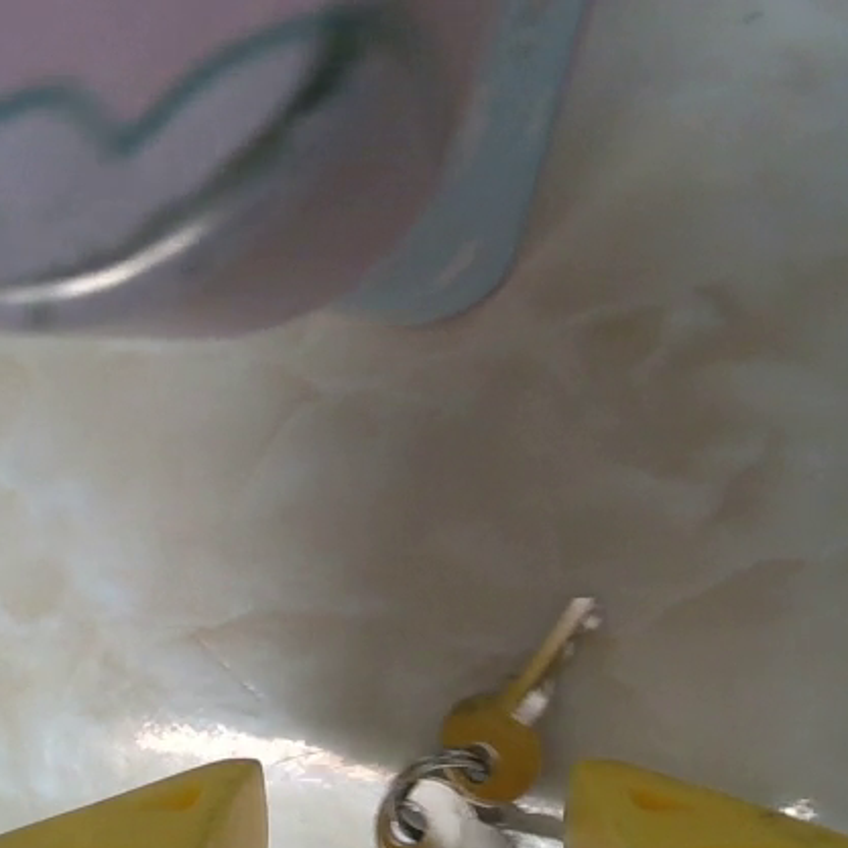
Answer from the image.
> Which way and how far, horizontally and vertically, to line the fingers up with the key near (x=495, y=722)? A rough figure will do.
0.01 metres to the right / 0.00 metres up.
> Given the gripper's current pointing direction, how far ahead of the fingertips is the key near (x=495, y=722)? A rough figure will do.
0.01 metres.
